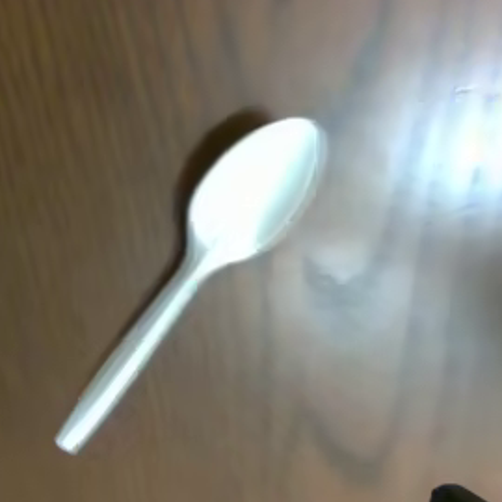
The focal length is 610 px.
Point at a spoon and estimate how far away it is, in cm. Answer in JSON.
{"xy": [257, 186], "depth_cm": 23.3}
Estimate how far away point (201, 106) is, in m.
0.219
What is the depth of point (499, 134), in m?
0.242
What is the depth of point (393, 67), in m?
0.225
